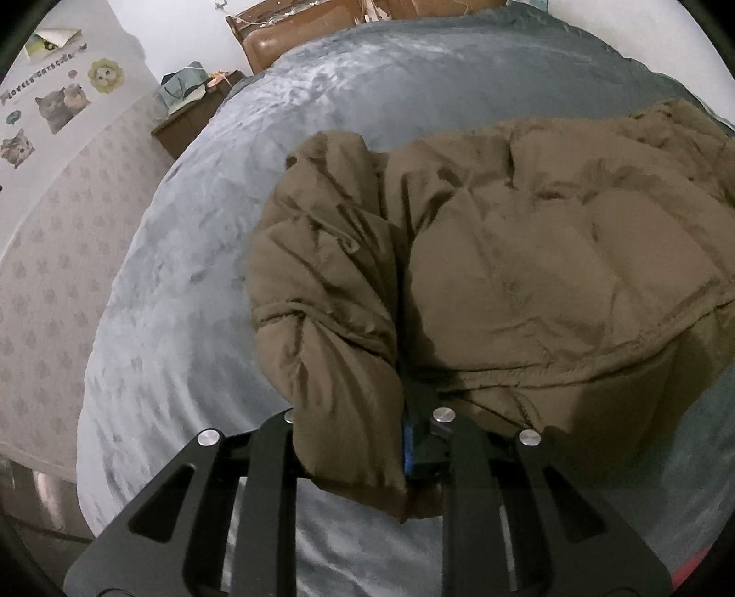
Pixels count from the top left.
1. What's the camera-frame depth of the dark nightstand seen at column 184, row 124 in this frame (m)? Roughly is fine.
Depth: 1.34 m.
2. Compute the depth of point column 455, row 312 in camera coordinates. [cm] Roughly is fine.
Depth: 14 cm.
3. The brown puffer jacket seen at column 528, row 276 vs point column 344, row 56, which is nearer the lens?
the brown puffer jacket seen at column 528, row 276
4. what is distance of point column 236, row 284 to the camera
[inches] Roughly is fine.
It's 12 in away.
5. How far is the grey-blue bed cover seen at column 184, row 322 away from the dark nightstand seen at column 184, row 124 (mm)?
Best guess: 1812 mm.
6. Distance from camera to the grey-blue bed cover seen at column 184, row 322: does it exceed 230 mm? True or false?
True.
